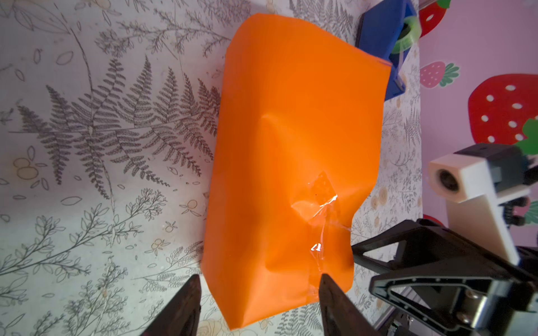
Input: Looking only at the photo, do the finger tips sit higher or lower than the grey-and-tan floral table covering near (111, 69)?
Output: Lower
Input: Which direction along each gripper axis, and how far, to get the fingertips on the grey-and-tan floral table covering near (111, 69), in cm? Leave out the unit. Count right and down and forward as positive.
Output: -11.3, -9.2, 10.3
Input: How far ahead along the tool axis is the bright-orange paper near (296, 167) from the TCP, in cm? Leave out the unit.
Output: 6.0
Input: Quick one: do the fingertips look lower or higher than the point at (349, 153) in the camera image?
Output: Lower
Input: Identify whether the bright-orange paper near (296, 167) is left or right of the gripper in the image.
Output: right
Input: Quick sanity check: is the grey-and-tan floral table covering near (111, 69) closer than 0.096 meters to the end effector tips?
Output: No
